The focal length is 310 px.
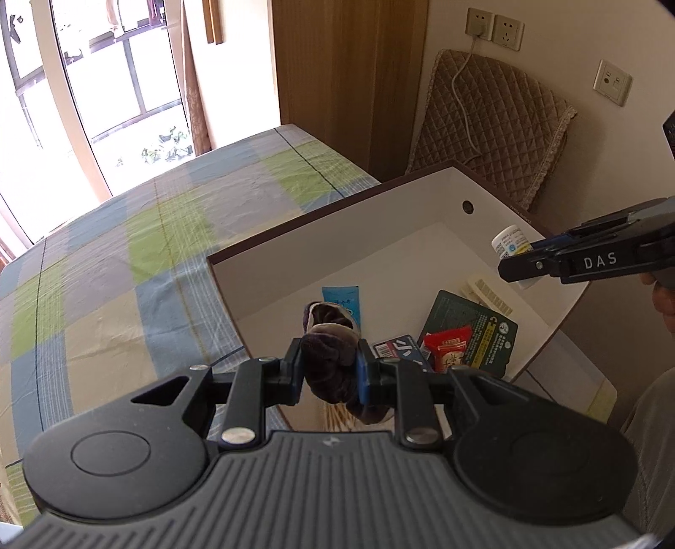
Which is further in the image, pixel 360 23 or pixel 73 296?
pixel 360 23

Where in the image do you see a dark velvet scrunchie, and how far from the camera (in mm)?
[327, 351], 135 mm

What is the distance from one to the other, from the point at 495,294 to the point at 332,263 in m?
0.21

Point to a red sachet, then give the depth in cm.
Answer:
(447, 349), 30.1 cm

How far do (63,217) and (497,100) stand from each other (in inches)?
82.75

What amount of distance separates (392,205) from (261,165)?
0.32 m

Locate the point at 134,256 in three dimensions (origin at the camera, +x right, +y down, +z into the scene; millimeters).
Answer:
(-321, -21, 443)

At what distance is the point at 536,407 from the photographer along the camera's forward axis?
0.06 meters

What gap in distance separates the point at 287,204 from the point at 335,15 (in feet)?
1.62

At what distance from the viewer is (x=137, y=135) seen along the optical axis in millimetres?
2251

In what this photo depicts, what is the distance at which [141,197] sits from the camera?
54.2 cm

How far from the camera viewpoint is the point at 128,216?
506 millimetres

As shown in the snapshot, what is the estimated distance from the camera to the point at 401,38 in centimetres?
70.7

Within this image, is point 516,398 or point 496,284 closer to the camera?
point 516,398

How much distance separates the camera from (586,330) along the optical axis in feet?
2.32

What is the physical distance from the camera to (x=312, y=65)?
24.88 inches

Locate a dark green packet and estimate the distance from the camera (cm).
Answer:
[477,334], 32.5 cm

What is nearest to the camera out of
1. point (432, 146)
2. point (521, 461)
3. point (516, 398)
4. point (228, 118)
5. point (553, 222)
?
point (521, 461)

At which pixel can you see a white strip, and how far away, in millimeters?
(485, 292), 361 millimeters

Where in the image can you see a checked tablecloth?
(127, 262)

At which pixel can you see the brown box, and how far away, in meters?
(295,230), 0.324 meters

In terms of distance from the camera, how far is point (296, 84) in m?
0.65

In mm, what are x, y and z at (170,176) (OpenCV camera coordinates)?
(-338, -195, 580)
